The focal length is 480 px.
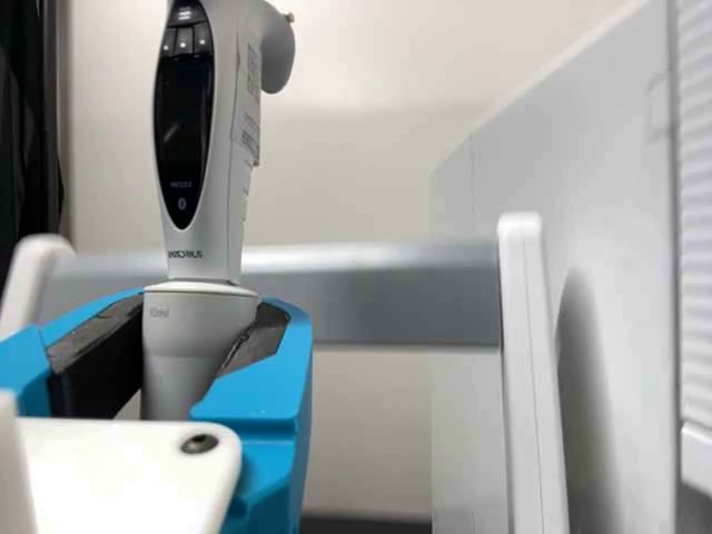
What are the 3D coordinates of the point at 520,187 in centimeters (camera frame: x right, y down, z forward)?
(10.0, -4.9, 29.7)

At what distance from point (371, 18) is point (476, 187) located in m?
0.696

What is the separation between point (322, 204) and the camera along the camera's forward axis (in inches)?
36.74

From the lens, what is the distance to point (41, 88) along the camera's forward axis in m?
1.035

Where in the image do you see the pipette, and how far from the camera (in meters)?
[206,166], 0.117 meters

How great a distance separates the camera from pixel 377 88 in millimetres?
923

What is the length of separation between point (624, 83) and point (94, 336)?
0.687ft

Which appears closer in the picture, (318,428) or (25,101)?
(318,428)

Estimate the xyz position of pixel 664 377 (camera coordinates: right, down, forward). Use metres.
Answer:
(0.113, 0.040, 0.181)

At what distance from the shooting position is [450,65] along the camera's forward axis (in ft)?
2.949

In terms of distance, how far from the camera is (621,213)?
0.203 m

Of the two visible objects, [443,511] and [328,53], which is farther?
[328,53]

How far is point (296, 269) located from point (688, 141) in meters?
0.168

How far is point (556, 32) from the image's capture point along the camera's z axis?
860 mm

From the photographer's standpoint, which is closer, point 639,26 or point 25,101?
point 639,26

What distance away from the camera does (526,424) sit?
0.650ft

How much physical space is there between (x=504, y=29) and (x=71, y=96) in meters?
0.889

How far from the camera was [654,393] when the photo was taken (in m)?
0.186
